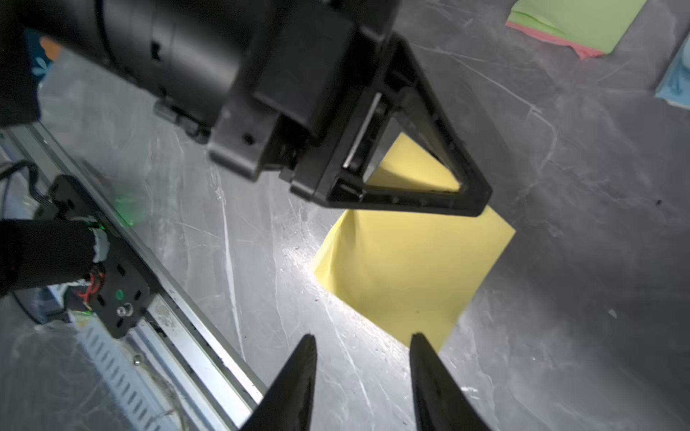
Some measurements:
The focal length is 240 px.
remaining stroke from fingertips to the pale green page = 6.0 in
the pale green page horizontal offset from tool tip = right: 6.7 in
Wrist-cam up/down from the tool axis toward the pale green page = up
